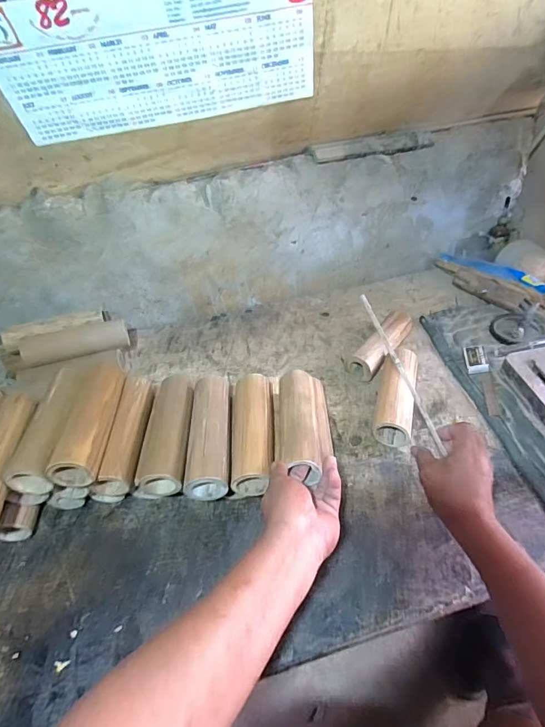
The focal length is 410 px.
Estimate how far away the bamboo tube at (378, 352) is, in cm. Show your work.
Edges: (406, 313), (355, 374)
True size ≈ 15.1 cm
Size in the image = √((406 − 355)² + (374 − 313)²) = 80 px
Distance = focal length × true size ÷ size in the image = 410 × 15.1 ÷ 80 = 77.4 cm
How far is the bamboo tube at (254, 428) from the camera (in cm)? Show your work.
Edges: (253, 374), (251, 496)
True size ≈ 17.6 cm
Size in the image = √((253 − 251)² + (496 − 374)²) = 122 px
Distance = focal length × true size ÷ size in the image = 410 × 17.6 ÷ 122 = 59.1 cm
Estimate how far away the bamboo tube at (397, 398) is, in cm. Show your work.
Edges: (400, 348), (392, 447)
True size ≈ 16.6 cm
Size in the image = √((400 − 392)² + (447 − 348)²) = 99 px
Distance = focal length × true size ÷ size in the image = 410 × 16.6 ÷ 99 = 68.7 cm
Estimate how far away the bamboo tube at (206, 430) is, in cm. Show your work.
Edges: (211, 374), (205, 501)
True size ≈ 18.2 cm
Size in the image = √((211 − 205)² + (501 − 374)²) = 127 px
Distance = focal length × true size ÷ size in the image = 410 × 18.2 ÷ 127 = 58.8 cm
